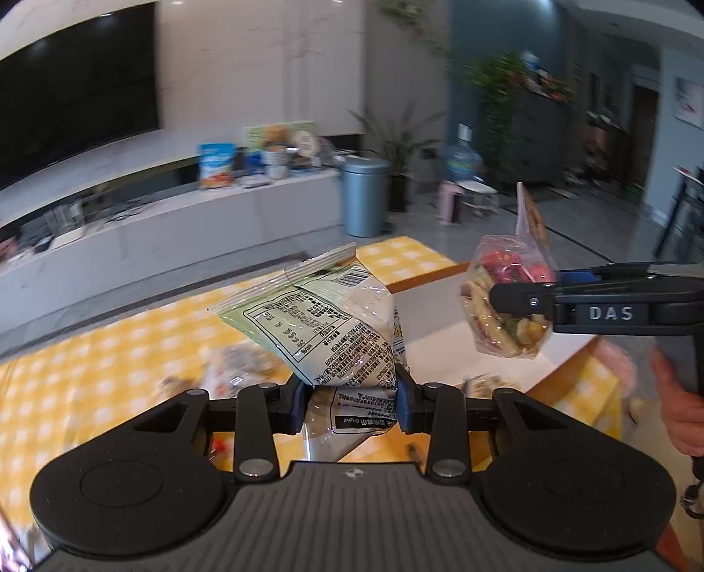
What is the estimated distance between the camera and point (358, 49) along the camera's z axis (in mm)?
1573

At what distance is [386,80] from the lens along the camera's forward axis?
1771mm

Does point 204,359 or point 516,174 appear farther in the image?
point 516,174

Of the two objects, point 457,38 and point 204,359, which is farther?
point 457,38

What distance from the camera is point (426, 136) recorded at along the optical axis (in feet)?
7.052

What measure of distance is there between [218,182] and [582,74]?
4331 millimetres

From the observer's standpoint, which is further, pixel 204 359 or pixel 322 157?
pixel 322 157

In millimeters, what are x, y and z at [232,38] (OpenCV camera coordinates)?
(-613, -1296, 1213)

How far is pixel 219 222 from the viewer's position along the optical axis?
4.879 feet

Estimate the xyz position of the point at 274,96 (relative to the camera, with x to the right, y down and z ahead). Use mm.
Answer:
(-426, -1070, 1517)

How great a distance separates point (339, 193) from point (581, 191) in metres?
2.985

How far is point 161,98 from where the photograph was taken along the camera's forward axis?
1.202 metres

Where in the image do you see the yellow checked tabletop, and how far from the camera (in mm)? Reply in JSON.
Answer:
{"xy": [88, 374], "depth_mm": 383}

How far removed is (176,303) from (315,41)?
66.43 inches

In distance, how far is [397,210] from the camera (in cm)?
205.5

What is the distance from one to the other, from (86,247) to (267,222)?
3.129 feet

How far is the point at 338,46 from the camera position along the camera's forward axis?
1.508 metres

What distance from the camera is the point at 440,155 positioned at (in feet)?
7.572
